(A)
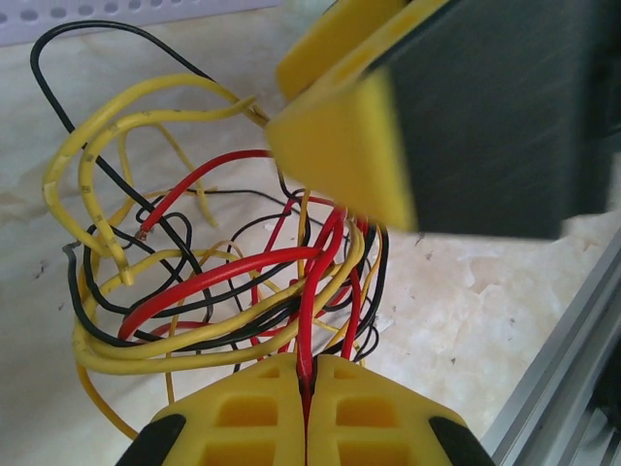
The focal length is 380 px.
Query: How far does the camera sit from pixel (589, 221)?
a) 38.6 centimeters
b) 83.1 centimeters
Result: a) 38.6 centimeters
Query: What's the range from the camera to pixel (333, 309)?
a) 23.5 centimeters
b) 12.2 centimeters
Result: a) 23.5 centimeters
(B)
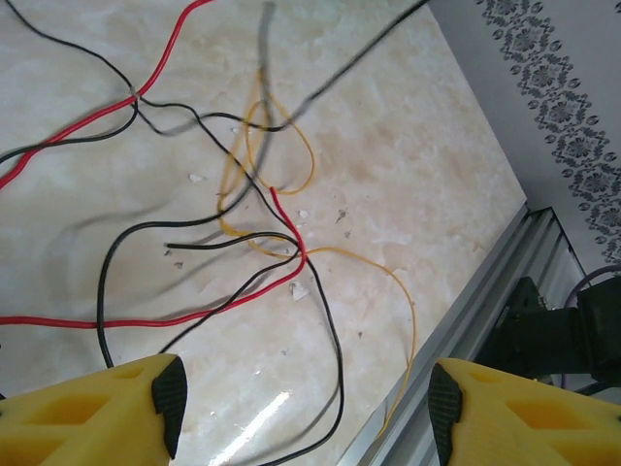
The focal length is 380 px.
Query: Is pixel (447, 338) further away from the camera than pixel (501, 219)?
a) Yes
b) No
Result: b) No
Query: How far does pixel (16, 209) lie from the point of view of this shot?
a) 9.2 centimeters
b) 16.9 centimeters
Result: b) 16.9 centimeters
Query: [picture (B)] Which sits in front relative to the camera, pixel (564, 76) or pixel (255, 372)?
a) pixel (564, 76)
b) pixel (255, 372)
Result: b) pixel (255, 372)
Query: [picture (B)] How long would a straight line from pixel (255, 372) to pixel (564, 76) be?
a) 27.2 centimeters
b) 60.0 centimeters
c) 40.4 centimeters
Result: b) 60.0 centimeters
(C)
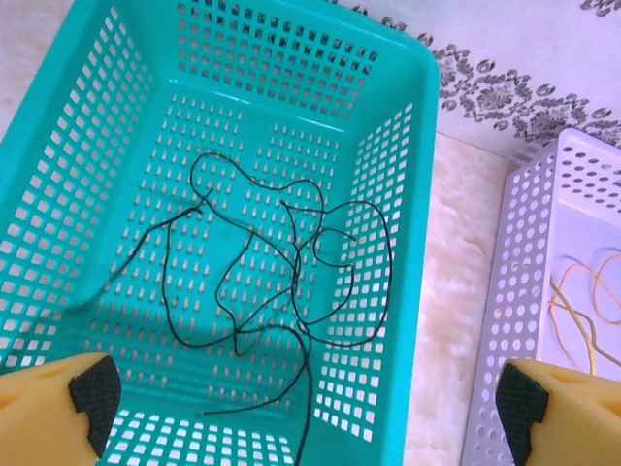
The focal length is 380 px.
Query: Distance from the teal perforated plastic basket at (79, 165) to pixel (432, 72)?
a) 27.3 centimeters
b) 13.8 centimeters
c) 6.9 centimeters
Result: a) 27.3 centimeters
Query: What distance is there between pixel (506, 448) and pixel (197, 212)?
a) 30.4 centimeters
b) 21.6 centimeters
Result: a) 30.4 centimeters
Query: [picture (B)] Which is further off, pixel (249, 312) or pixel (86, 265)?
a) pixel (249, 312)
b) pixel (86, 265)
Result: a) pixel (249, 312)
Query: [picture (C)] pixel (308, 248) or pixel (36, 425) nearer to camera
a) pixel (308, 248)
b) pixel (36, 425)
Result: b) pixel (36, 425)
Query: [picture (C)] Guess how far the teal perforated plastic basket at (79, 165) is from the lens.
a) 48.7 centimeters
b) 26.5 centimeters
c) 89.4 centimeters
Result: b) 26.5 centimeters
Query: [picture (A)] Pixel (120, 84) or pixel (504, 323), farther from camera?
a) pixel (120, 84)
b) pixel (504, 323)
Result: b) pixel (504, 323)
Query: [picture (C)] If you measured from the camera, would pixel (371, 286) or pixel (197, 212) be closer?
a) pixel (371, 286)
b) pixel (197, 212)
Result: a) pixel (371, 286)
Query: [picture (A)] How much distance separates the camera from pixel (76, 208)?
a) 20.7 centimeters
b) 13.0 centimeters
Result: a) 20.7 centimeters
